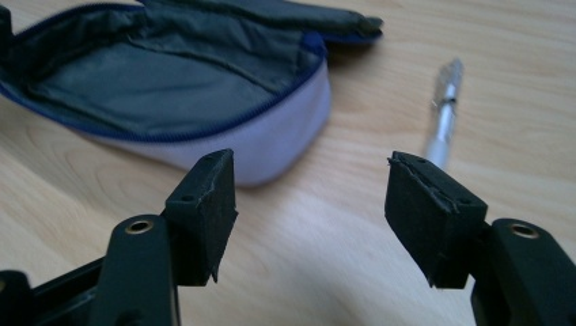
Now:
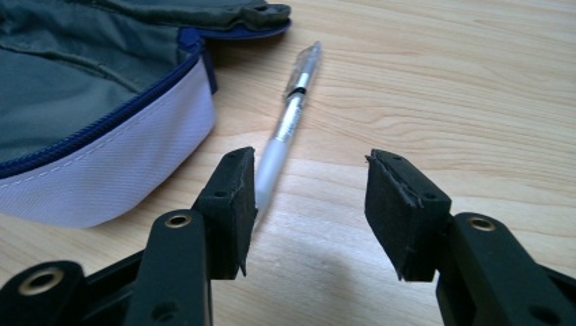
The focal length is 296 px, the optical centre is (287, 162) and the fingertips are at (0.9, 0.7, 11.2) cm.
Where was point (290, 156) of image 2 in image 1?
[449, 157]
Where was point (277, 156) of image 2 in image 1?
[443, 156]
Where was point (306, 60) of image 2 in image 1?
[451, 74]
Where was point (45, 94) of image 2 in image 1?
[184, 85]
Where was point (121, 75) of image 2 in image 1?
[247, 71]
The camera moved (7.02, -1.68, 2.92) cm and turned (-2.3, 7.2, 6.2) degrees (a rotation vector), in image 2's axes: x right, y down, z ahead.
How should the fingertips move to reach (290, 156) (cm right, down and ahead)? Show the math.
In image 1: (449, 157)
Lens distortion: small
Without the rotation = (449, 157) rotated by (2.3, -7.2, -6.2) degrees = (402, 131)
Parallax in x = 402 − 290 = 112 px
Pixels from centre = 402 − 287 = 115 px
Depth = (focal length × move right − pixels from centre × move ahead) ÷ parallax = (296 × 7.02 − 115 × 2.92) ÷ 112 = (2077.92 − 335.8) ÷ 112 = 1742.12 ÷ 112 = 15.6 cm
Right of the camera = (x − centre x) × depth ÷ focal length = (290 − 287) × 15.6 ÷ 296 = 0.2 cm
Down from the camera = (y − centre y) × depth ÷ focal length = (156 − 162) × 15.6 ÷ 296 = -0.3 cm
Offset = (right, down, depth) − fingertips = (0.2, -0.3, 15.6) − (0.9, 0.7, 11.2) = (-0.7, -1.0, 4.4) cm
Between the fingers? no
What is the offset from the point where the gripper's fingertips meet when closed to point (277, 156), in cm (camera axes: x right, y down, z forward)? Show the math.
In image 1: (443, 156)
Lens distortion: small
Without the rotation = (443, 156) rotated by (2.3, -7.2, -6.2) degrees = (397, 131)
Parallax in x = 397 − 277 = 120 px
Pixels from centre = 397 − 287 = 110 px
Depth = (focal length × move right − pixels from centre × move ahead) ÷ parallax = (296 × 7.02 − 110 × 2.92) ÷ 120 = (2077.92 − 321.2) ÷ 120 = 1756.72 ÷ 120 = 14.6 cm
Right of the camera = (x − centre x) × depth ÷ focal length = (277 − 287) × 14.6 ÷ 296 = -0.5 cm
Down from the camera = (y − centre y) × depth ÷ focal length = (156 − 162) × 14.6 ÷ 296 = -0.3 cm
Offset = (right, down, depth) − fingertips = (-0.5, -0.3, 14.6) − (0.9, 0.7, 11.2) = (-1.4, -1.0, 3.4) cm
Between the fingers? no
